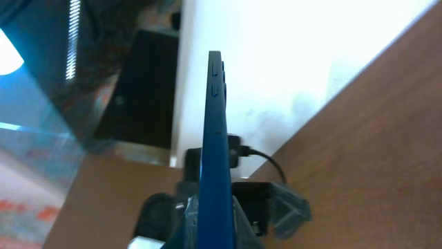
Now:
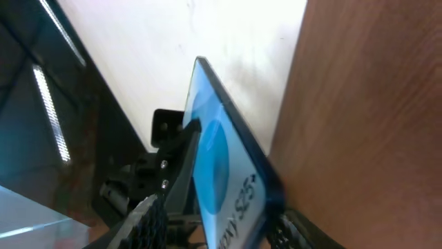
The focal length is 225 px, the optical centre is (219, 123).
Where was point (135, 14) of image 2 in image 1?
[240, 12]
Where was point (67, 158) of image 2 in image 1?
[71, 78]
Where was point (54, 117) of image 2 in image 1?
[74, 31]
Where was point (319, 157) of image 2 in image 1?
[317, 178]
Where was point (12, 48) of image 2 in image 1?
out of view
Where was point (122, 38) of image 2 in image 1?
[218, 24]
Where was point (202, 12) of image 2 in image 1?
[288, 32]
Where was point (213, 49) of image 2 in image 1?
[278, 61]
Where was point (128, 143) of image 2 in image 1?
[146, 93]
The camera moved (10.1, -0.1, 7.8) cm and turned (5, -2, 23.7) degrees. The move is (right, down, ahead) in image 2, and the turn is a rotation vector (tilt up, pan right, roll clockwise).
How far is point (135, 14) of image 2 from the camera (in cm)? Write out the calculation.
Same point in image 1: (240, 12)
Lens distortion: small
Corrected for the turn = (240, 12) rotated by (-5, 2, -23.7) degrees = (206, 34)
Parallax in x = 206 - 135 = 71 px
Pixels from centre = 206 - 219 = -13 px
Depth = (focal length * move right - pixels from centre * move ahead) / parallax = (225 * 10.1 - (-13) * 7.8) / 71 = (2272.5 - (-101.4)) / 71 = 2373.9 / 71 = 33.4 cm
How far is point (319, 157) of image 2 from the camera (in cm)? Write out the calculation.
Same point in image 1: (317, 178)
Lens distortion: small
Corrected for the turn = (317, 178) rotated by (-5, 2, -23.7) degrees = (347, 152)
Parallax in x = 347 - 319 = 28 px
Pixels from centre = 347 - 219 = 128 px
Depth = (focal length * move right - pixels from centre * move ahead) / parallax = (225 * 10.1 - 128 * 7.8) / 28 = (2272.5 - 998.4) / 28 = 1274.1 / 28 = 45.5 cm
